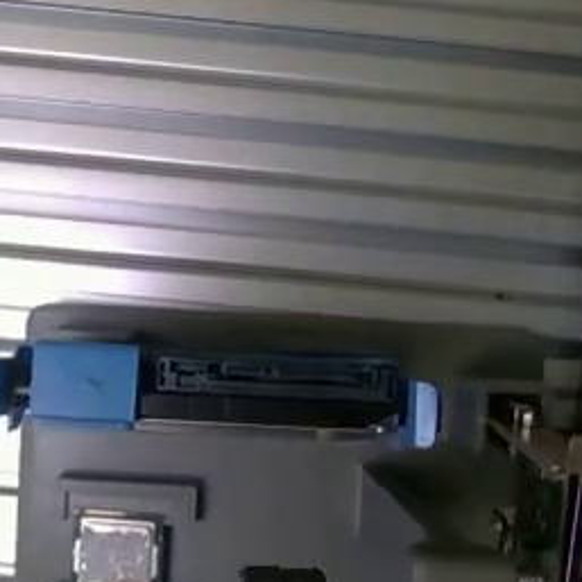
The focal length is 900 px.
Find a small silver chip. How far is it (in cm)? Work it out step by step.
Location: (118, 546)
Edge pixels: (73, 553), (158, 561)
Apparent size = √((158 - 73)² + (561 - 553)²) = 85 px
True size ≈ 3.5 cm
Depth = focal length · true size / apparent size = 900 · 3.5 / 85 = 37.1 cm
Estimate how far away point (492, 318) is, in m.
0.38
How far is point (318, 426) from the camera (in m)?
0.23
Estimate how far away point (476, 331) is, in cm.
37.6
